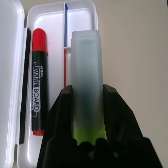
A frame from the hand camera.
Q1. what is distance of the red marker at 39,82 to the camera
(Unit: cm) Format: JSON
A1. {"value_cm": 14.8}

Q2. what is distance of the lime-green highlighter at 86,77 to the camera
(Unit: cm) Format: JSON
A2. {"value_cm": 11.1}

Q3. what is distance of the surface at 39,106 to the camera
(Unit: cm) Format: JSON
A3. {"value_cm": 14.2}

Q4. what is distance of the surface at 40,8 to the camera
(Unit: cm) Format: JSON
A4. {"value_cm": 17.2}

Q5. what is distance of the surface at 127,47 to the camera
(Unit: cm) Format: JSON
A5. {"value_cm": 16.1}

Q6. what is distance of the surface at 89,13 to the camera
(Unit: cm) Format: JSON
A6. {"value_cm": 17.2}

